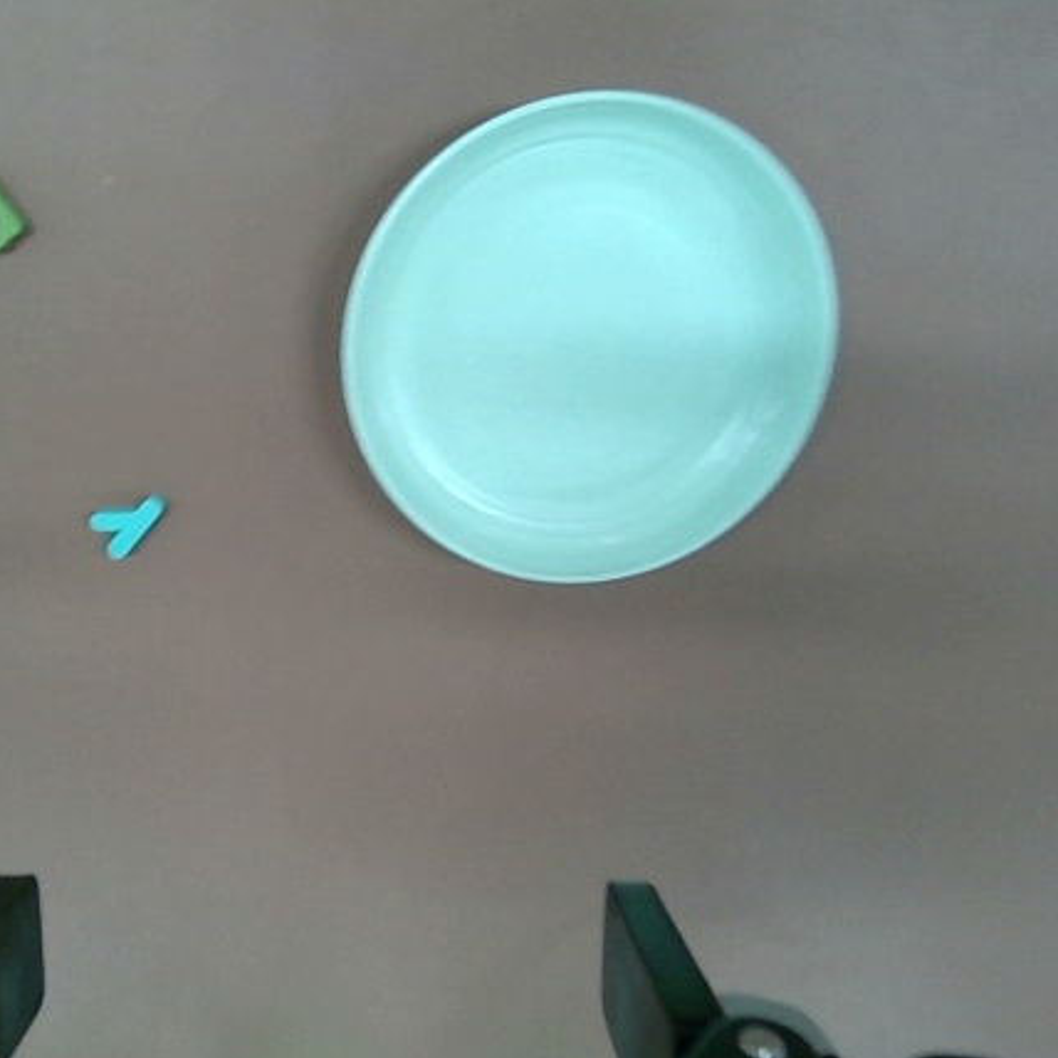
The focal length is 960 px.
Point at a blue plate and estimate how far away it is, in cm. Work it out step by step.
Location: (594, 310)
Endpoints: (344, 337), (834, 337)
Apparent size = 834 − 344 = 490 px
Actual size ≈ 19.7 cm
Depth = focal length × actual size ÷ apparent size = 960 × 19.7 ÷ 490 = 38.6 cm
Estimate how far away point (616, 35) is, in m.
0.364
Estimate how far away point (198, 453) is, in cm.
42.6
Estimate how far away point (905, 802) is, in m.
0.504
